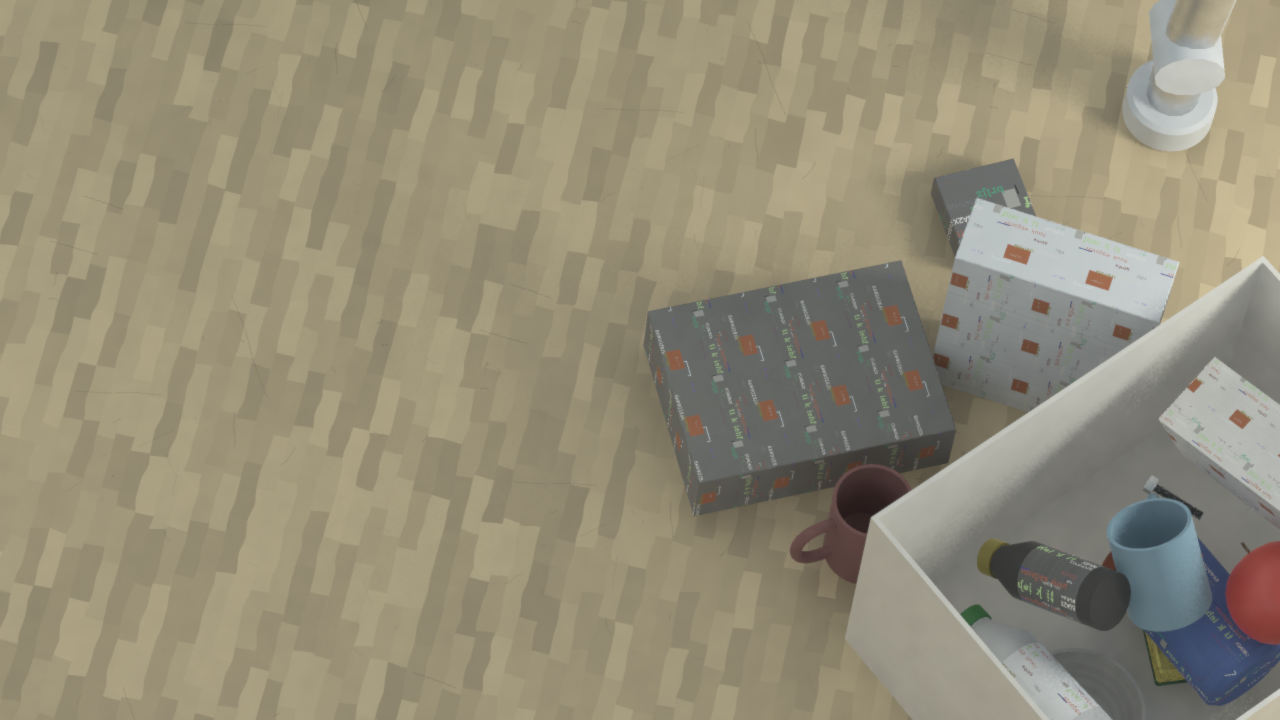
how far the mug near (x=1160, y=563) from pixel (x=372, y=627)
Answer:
Looks like 2.1 ft.
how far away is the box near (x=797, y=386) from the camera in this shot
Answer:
About 13.7 ft.
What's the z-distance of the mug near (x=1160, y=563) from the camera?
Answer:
Roughly 13.0 ft.
